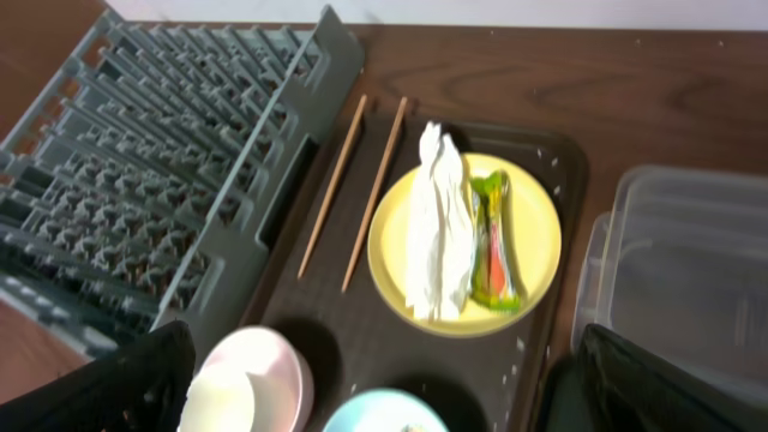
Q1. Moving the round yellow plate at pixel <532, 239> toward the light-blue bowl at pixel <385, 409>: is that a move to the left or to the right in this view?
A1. left

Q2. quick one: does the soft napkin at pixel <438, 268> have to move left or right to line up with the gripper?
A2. left

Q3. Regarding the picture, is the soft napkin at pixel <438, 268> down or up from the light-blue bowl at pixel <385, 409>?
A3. up

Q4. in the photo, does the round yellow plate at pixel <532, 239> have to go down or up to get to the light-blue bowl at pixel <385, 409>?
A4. down

